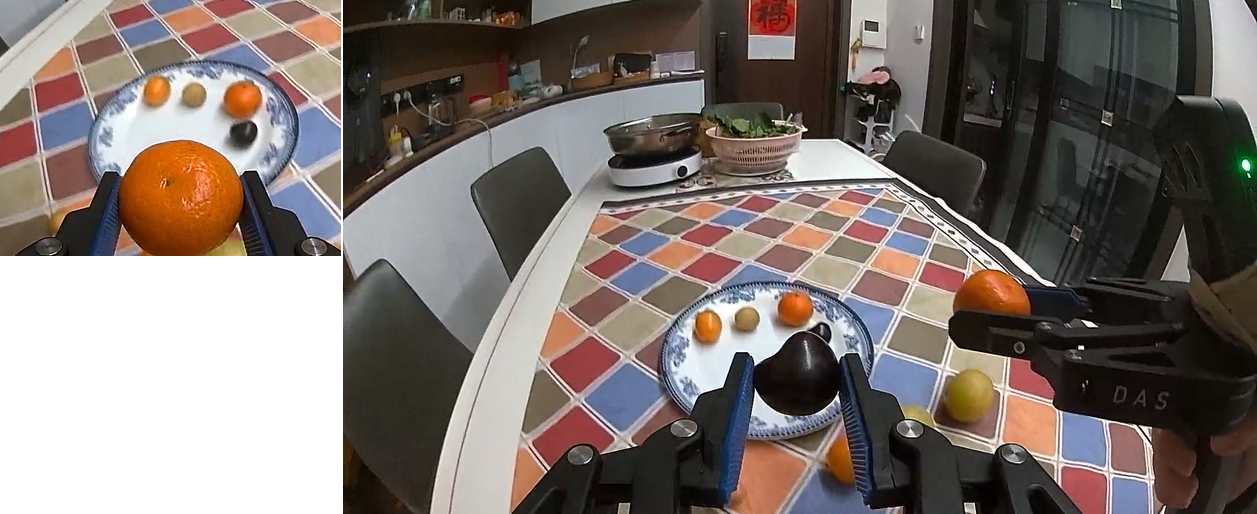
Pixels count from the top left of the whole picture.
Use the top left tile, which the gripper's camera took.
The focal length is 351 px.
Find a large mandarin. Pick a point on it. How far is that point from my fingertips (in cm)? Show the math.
Where the fingertips would meet: at (183, 183), depth ≈ 12.9 cm
Large mandarin: at (181, 198), depth ≈ 9.6 cm
Forward = object depth - fingertip depth = 9.6 - 12.9 = -3.3 cm
Right of the fingertips ≈ -0.1 cm
Down from the fingertips ≈ -0.5 cm
Distance = √(forward² + right² + down²) = √((-3.3)² + (-0.1)² + (-0.5)²) = 3.3 cm
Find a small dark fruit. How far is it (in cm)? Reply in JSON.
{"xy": [243, 133], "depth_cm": 32.9}
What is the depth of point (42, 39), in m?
0.589
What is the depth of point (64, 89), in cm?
46.4
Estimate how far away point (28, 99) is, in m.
0.456
